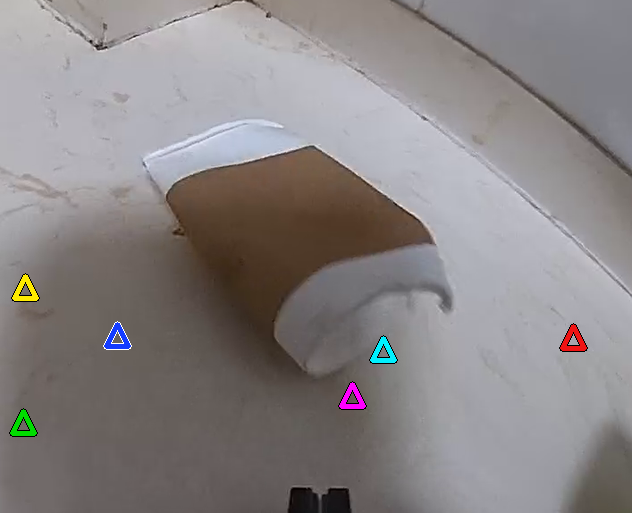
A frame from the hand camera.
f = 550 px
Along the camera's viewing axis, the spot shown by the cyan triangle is nineteen centimetres out.
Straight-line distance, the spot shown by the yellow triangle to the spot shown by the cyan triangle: thirteen centimetres.
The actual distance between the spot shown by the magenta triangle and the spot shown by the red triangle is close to ten centimetres.
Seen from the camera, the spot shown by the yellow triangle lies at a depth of seventeen centimetres.
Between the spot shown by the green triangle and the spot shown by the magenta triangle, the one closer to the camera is the spot shown by the green triangle.
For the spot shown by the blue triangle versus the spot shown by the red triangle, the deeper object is the spot shown by the red triangle.
